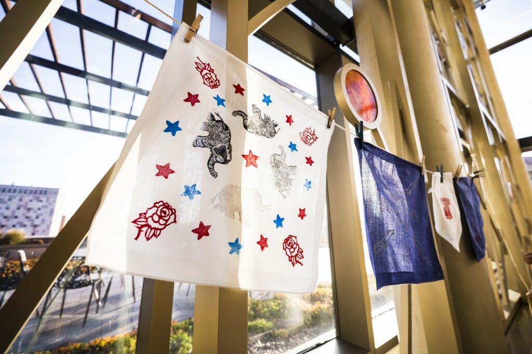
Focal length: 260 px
Need the dark blue cloth at (396, 219)'s length. 18.9 inches.
Need the white hanging cloth at (446, 209)'s length. 13.9 inches.
Which lies at a shorter distance from the camera: the dark blue cloth at (396, 219) or the white hanging cloth at (446, 209)? The dark blue cloth.
If you stretched a string from the dark blue cloth at (396, 219) straight to the white hanging cloth at (446, 209), how long would it be? 16.4 inches.
